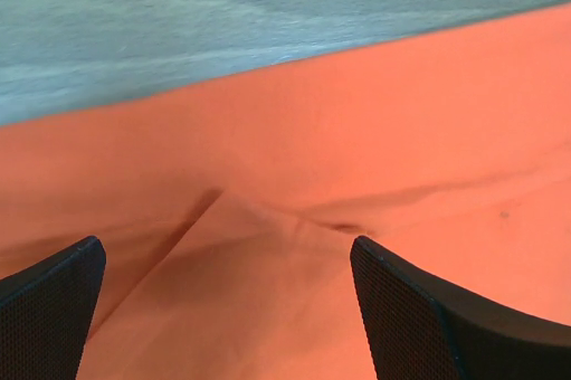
camera-to-orange cloth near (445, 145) distance: 8.8 inches
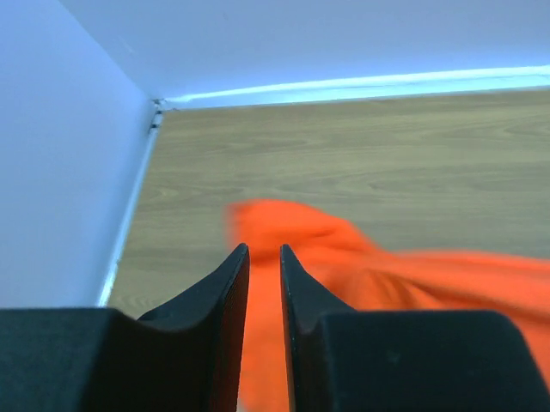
camera-to-orange cloth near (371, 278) distance: 15.0 inches
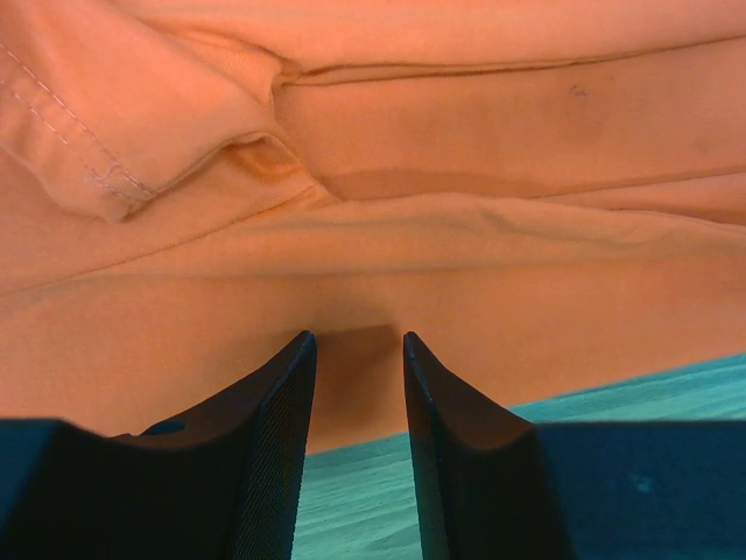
camera-to-orange cloth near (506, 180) distance: 5.9 inches
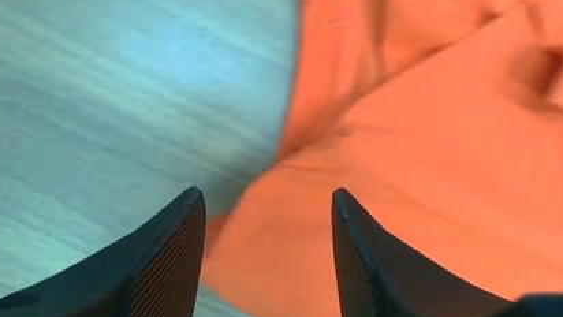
camera-to-orange cloth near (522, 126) distance: 10.5 inches
